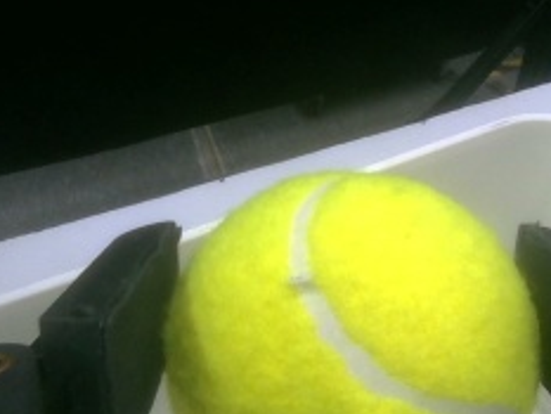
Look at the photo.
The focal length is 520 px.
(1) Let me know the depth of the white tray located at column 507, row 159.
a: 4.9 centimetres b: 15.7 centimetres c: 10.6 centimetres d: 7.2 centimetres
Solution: b: 15.7 centimetres
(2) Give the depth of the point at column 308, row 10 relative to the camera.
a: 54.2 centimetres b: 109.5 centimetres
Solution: b: 109.5 centimetres
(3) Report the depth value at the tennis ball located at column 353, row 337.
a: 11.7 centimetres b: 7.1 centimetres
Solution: b: 7.1 centimetres
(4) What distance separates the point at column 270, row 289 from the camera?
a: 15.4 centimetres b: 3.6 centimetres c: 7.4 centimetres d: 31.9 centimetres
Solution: c: 7.4 centimetres
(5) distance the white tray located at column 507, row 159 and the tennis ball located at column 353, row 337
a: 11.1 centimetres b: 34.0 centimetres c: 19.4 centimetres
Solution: a: 11.1 centimetres
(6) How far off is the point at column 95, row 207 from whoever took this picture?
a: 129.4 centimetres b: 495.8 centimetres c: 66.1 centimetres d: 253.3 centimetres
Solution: a: 129.4 centimetres
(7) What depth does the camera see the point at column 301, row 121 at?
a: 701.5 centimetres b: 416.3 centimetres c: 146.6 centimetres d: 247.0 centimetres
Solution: c: 146.6 centimetres
